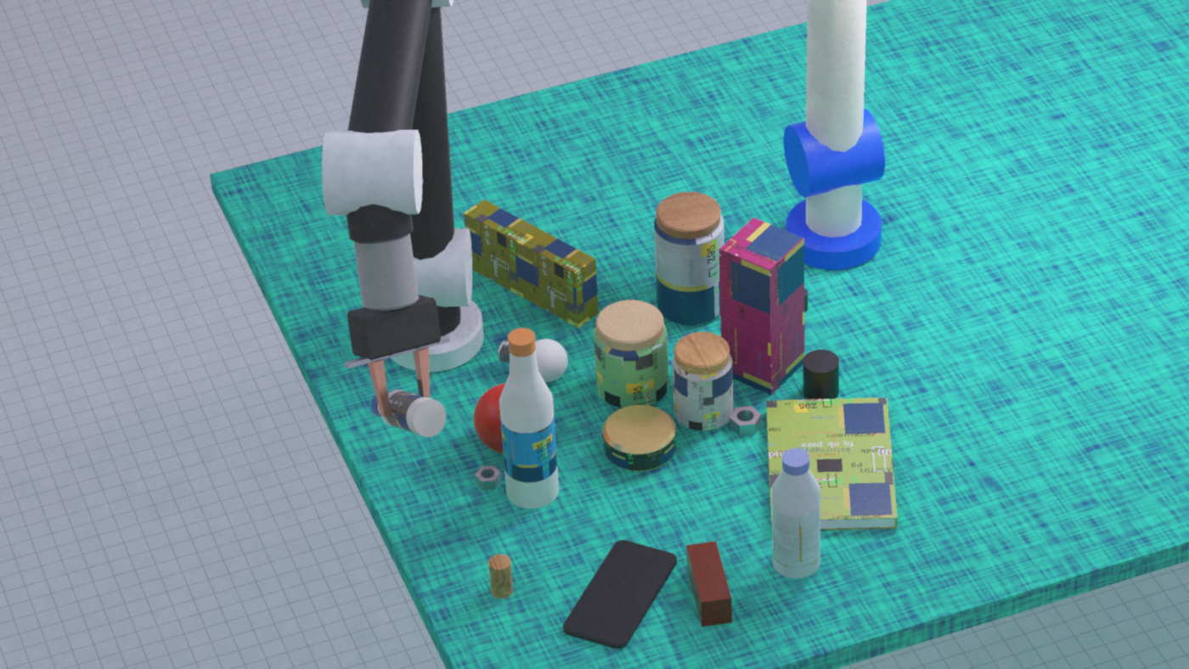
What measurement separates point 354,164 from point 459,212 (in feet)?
2.073

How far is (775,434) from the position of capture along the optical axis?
3.969 m

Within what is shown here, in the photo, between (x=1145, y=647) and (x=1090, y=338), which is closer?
(x=1090, y=338)

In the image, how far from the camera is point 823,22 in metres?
4.010

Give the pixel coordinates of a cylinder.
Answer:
(500, 576)

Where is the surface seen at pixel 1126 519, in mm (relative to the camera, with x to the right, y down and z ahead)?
(599, 208, 3859)

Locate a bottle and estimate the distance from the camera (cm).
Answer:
[527,427], 383.6 cm

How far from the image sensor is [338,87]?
6.021 meters

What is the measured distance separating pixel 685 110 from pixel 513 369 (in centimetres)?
79.1

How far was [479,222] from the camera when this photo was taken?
4.189 m

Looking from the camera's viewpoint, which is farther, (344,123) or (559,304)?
(344,123)

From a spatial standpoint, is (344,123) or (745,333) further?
(344,123)

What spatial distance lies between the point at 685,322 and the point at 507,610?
0.521 m

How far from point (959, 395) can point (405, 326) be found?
688 mm

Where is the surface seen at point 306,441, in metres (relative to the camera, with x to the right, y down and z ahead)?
(-0.446, 0.165, 5.301)

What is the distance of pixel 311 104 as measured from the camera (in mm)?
5986

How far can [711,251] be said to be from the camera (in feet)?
13.401

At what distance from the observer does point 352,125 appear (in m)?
3.767

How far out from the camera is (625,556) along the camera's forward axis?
3.835 meters
